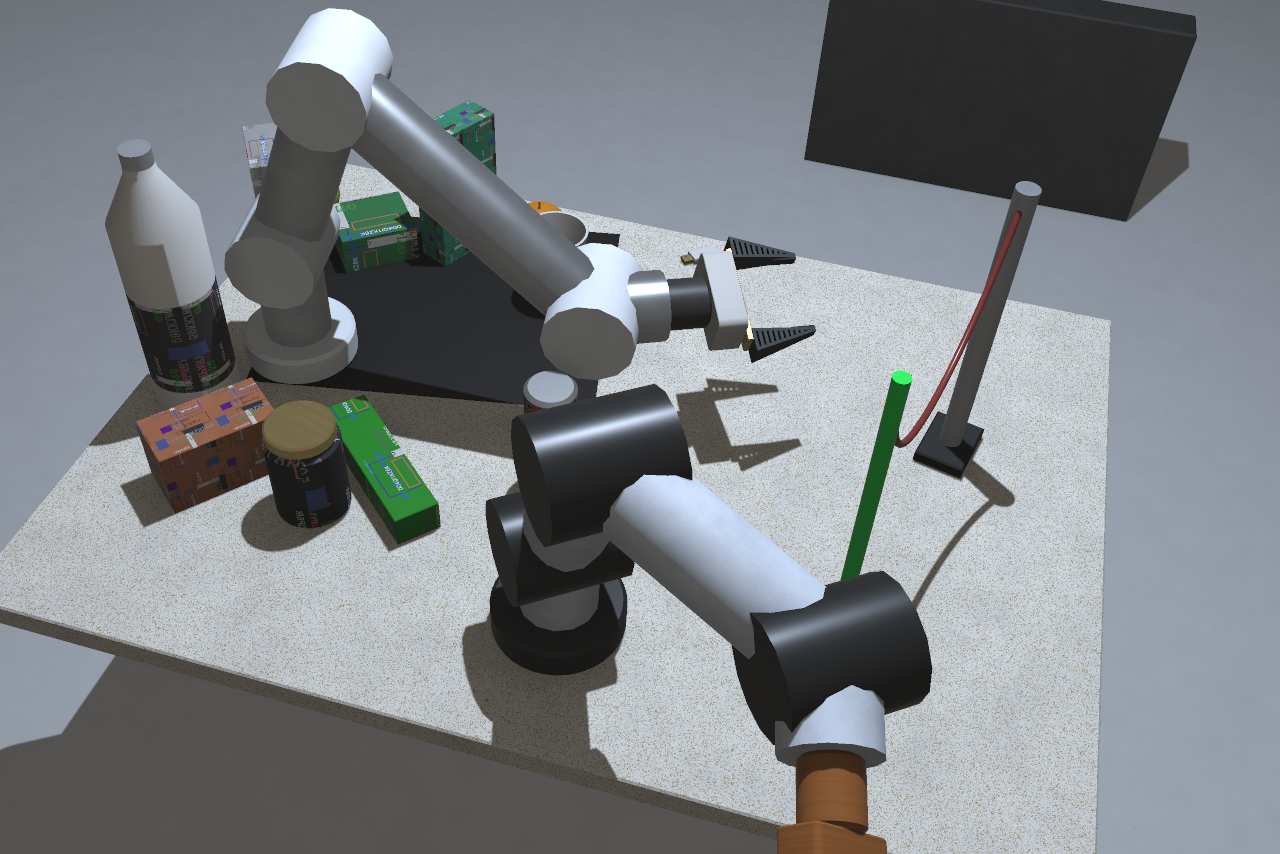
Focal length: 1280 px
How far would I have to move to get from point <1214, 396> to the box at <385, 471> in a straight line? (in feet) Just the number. 5.8
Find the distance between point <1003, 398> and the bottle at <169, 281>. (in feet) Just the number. 3.0
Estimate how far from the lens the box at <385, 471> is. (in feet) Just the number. 4.2
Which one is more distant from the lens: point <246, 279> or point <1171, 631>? point <1171, 631>
